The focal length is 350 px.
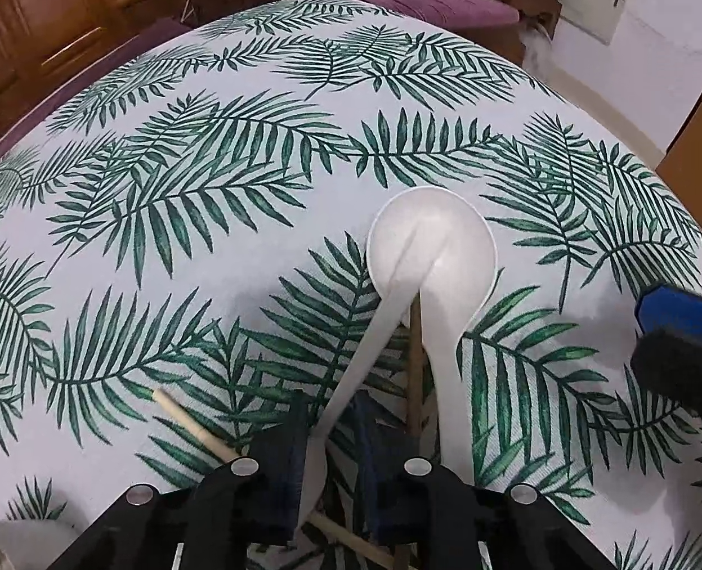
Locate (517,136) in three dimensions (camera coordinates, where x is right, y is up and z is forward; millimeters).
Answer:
(117, 106, 207)

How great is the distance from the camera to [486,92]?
0.771ft

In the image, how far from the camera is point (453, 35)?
0.29 metres

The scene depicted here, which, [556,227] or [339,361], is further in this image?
[556,227]

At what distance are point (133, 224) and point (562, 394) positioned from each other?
0.24 meters

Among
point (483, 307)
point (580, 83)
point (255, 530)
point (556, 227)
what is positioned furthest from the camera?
point (580, 83)

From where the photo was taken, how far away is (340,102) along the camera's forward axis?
8.60 inches

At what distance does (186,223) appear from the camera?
0.17 m

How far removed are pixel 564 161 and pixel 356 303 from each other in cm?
18.5

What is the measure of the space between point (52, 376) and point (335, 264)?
0.16 metres

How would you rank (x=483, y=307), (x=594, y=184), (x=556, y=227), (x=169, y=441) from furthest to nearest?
(x=594, y=184)
(x=556, y=227)
(x=483, y=307)
(x=169, y=441)

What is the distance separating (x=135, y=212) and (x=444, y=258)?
173 mm

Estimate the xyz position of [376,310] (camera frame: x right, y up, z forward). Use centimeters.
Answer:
(1.1, -1.1, 14.6)

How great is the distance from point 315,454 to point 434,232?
101 mm

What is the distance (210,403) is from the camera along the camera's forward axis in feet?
0.42

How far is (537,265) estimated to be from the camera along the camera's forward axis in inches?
6.21

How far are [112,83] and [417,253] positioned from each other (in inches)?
15.54

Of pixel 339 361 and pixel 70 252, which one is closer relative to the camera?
pixel 339 361

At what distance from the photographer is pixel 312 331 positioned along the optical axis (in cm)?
14.2

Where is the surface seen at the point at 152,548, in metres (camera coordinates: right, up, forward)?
(-0.041, -0.055, 0.048)

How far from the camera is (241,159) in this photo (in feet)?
0.63

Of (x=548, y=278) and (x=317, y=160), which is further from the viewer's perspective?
(x=317, y=160)

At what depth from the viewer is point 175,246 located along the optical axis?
16.2 cm
